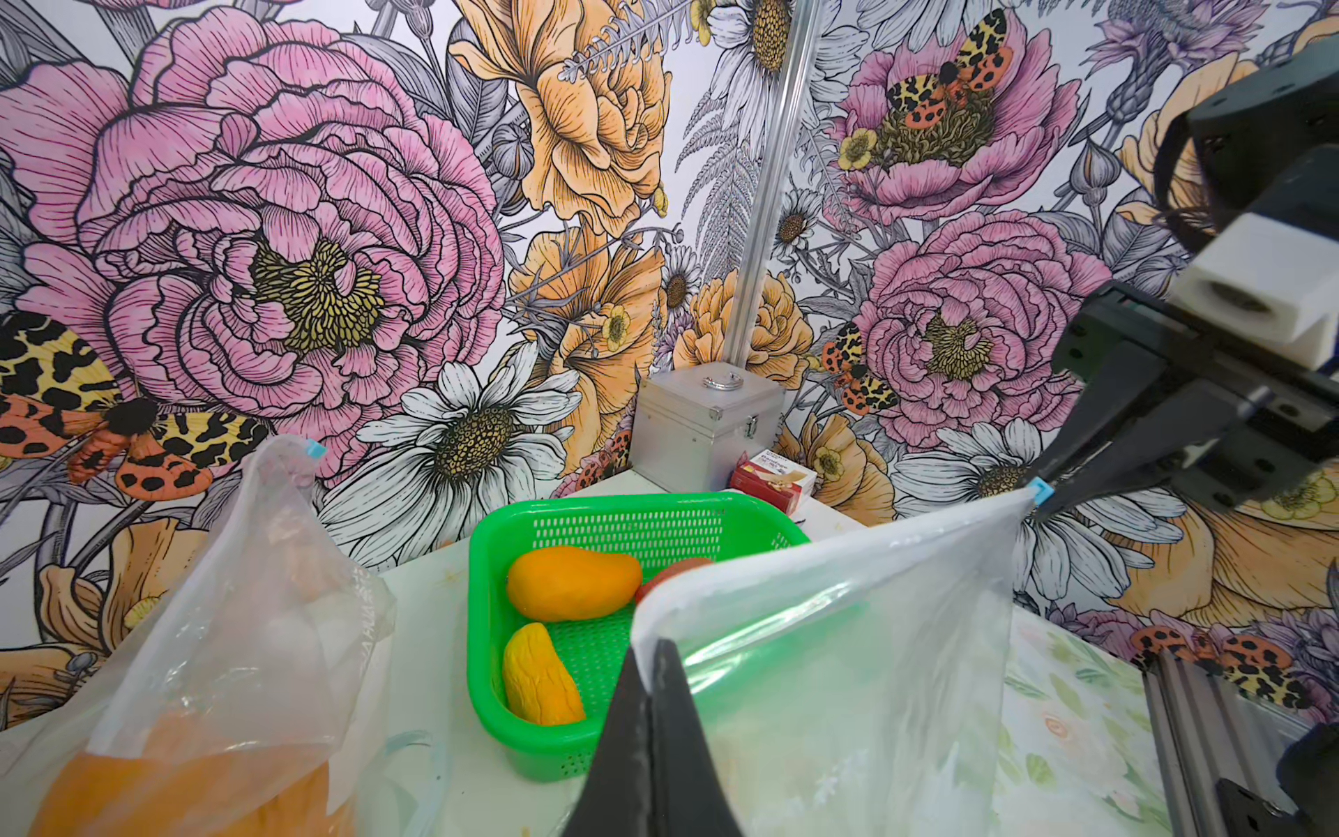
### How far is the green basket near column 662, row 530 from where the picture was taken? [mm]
about 584 millimetres

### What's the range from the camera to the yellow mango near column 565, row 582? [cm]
about 48.3 centimetres

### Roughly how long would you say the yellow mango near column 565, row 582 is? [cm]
about 14.3 centimetres

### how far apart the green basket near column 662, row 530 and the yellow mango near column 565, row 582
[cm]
about 14.6 centimetres

